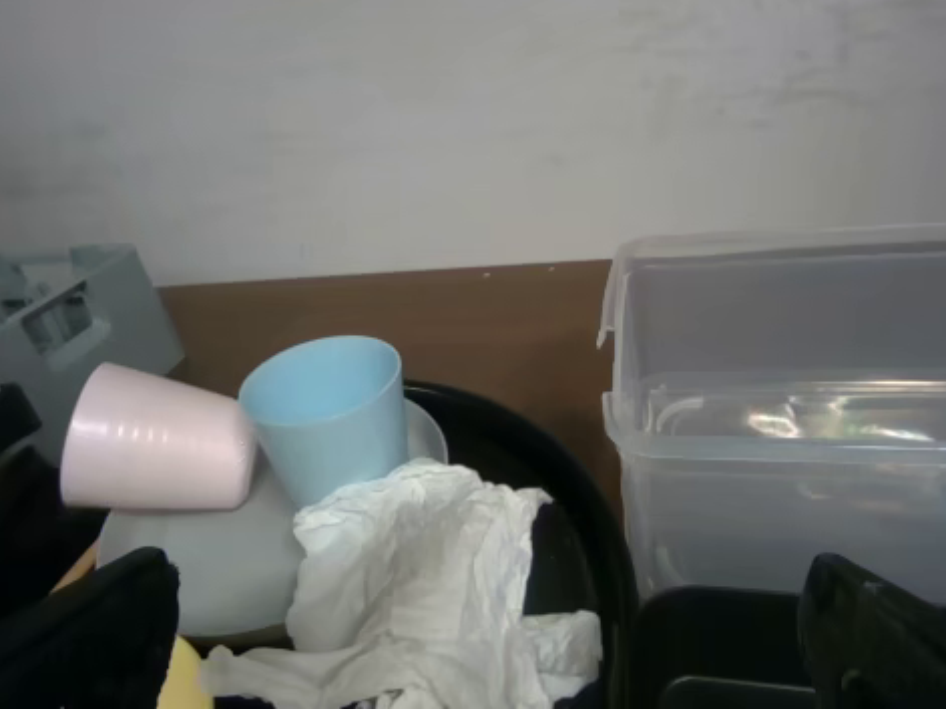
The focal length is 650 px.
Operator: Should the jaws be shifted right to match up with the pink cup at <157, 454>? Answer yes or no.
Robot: No
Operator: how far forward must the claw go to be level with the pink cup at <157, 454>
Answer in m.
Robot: I'd say 0.186 m.
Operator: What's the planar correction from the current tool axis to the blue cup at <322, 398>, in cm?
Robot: Move 8.7 cm to the left and 9.8 cm down.
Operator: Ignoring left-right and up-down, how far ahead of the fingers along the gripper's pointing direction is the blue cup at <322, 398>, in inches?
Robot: 9.1 in forward.
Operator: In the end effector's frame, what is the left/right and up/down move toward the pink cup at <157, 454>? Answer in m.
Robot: The alignment correction needed for the pink cup at <157, 454> in gripper coordinates is 0.156 m to the left and 0.104 m down.
